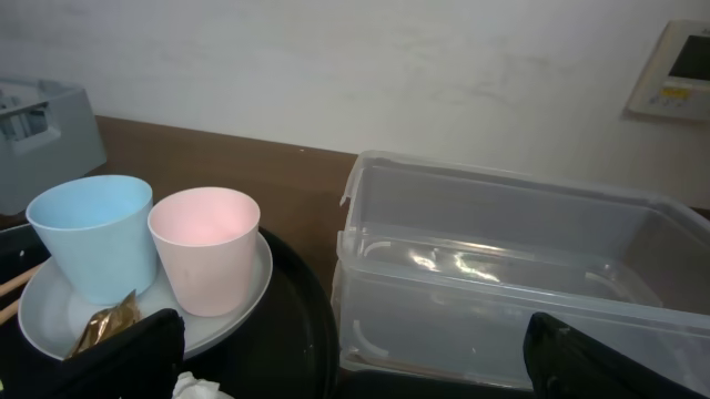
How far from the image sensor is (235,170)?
0.531 metres

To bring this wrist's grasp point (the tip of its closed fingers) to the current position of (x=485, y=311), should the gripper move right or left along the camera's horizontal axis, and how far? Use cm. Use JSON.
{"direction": "right", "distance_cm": 8.4}

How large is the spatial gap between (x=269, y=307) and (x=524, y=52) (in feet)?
1.599

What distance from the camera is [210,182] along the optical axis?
0.491 metres

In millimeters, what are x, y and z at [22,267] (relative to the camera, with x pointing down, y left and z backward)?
(61, 291, -315)

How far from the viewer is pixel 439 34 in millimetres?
520

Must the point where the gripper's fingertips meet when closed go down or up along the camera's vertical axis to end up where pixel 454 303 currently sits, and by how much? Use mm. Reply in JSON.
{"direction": "down", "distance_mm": 30}

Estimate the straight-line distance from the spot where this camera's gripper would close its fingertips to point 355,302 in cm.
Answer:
15.0

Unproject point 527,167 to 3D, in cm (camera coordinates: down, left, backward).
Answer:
(-5.1, -29.2, -59.7)

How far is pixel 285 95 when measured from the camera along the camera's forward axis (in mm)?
593

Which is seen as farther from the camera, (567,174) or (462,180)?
(567,174)

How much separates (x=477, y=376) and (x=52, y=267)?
1.151ft

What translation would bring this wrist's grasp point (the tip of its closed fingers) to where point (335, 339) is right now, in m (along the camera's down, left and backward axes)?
(0.070, 0.012, -0.172)

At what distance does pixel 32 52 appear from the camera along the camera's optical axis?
24.23 inches

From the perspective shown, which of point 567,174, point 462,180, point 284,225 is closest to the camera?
point 462,180

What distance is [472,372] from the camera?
0.269m

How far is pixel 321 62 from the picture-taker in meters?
0.561

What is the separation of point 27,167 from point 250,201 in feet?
0.980

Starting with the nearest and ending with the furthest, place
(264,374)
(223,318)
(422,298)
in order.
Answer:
(422,298), (264,374), (223,318)

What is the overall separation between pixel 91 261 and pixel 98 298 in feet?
0.163

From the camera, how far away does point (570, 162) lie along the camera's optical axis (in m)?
0.583

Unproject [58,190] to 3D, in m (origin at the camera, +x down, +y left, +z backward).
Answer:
(-0.007, 0.221, -0.268)

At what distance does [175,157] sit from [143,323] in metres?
0.517

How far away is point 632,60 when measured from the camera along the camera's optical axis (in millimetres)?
502

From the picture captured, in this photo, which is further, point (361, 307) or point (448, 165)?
point (448, 165)

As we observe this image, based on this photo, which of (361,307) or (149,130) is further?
(149,130)

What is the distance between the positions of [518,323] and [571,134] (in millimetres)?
450
